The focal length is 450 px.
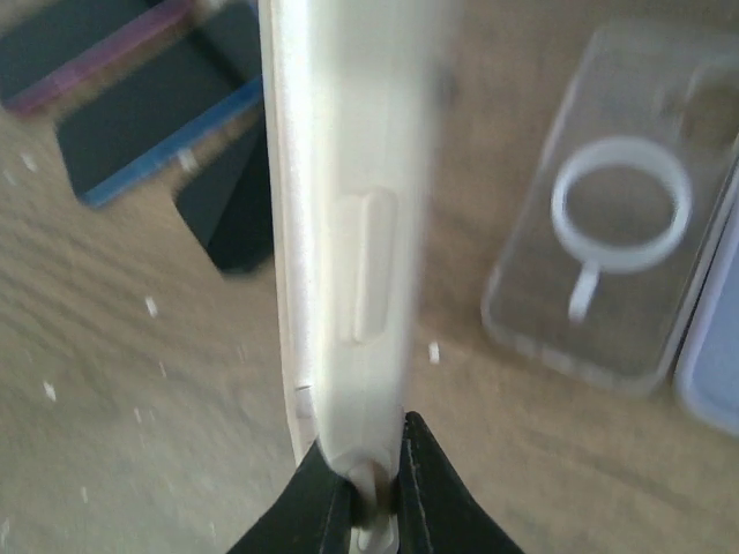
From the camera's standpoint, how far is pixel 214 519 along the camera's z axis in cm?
21.6

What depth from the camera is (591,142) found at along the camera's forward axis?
0.21m

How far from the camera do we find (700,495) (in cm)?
17.2

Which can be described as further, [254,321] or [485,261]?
[254,321]

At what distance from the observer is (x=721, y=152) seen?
0.634 ft

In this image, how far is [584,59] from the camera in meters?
0.22

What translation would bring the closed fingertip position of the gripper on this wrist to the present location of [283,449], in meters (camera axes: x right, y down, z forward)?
(-0.042, 0.048, 0.119)

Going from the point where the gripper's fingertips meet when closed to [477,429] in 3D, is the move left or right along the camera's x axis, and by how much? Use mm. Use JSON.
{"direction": "right", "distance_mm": 46}

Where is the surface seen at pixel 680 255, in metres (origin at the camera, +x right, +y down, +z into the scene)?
(0.133, -0.009, 0.189)

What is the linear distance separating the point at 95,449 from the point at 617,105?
0.32 meters

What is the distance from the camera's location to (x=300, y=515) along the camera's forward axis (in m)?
0.06

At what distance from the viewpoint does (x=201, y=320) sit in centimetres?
23.8

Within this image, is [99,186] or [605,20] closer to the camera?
[605,20]

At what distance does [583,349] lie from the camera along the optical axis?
0.19 meters

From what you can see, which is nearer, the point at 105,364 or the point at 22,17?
the point at 105,364

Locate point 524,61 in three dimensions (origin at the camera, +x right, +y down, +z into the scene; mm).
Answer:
(79, -107, 223)

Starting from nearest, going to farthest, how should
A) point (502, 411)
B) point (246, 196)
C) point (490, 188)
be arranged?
point (502, 411) < point (490, 188) < point (246, 196)

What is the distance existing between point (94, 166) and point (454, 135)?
0.21 meters

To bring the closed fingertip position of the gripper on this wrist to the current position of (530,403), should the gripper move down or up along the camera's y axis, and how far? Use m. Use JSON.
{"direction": "down", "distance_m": 0.020}

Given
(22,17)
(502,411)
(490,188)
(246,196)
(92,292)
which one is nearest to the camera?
(502,411)

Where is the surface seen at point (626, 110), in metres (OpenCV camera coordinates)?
(0.120, -0.077, 0.206)

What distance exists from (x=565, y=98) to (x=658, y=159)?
0.167ft

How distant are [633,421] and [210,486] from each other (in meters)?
0.19

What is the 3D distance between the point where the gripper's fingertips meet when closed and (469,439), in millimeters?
115

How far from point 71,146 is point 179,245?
103mm

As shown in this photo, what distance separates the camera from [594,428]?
185mm
